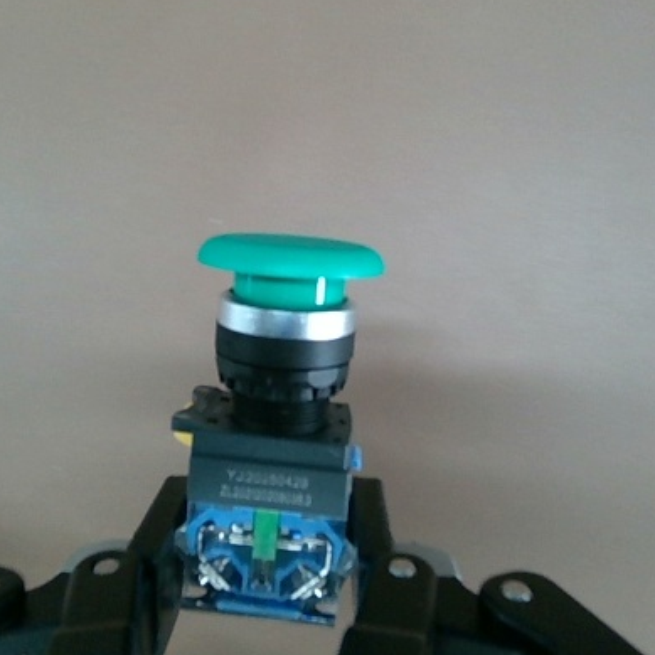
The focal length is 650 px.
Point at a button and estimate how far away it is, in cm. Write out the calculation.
Pixel: (290, 258)
Opposite edges: (212, 267), (376, 277)
Size in the image = sqrt((376 - 212)**2 + (277 - 267)**2) = 164 px
Actual size ~ 3.4 cm
Distance = focal length * actual size / size in the image = 650 * 3.4 / 164 = 13.5 cm
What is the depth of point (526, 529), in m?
0.311
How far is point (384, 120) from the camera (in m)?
0.336
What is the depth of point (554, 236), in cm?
31.6
